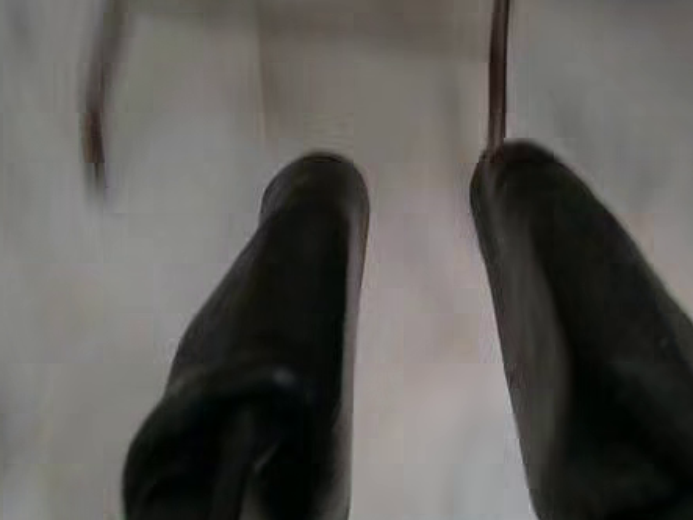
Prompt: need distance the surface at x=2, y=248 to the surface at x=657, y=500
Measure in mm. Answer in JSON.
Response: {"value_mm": 820}

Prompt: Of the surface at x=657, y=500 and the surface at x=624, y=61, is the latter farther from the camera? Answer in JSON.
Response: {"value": true}

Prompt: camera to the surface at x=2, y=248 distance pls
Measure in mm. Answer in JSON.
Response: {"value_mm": 770}

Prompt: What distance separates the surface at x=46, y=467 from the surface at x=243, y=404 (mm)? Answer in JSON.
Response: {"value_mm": 656}

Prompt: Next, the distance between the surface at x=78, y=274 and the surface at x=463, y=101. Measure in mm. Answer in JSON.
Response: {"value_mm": 509}

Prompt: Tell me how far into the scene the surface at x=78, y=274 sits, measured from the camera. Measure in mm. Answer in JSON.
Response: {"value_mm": 752}

